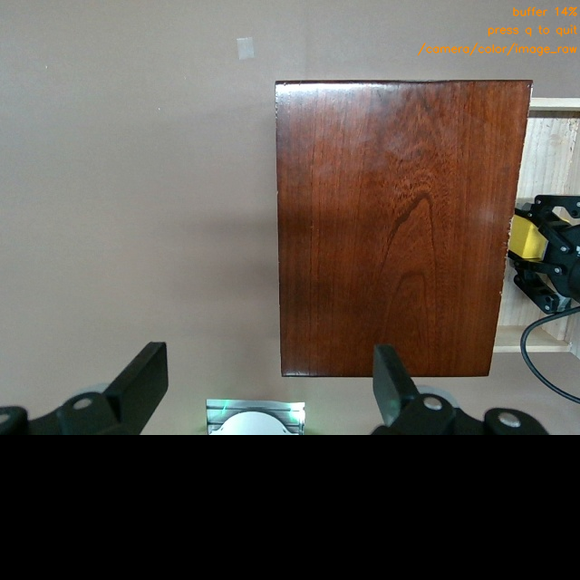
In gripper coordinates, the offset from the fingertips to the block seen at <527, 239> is twenty-nine centimetres to the right, two centimetres up and twenty-six centimetres forward.
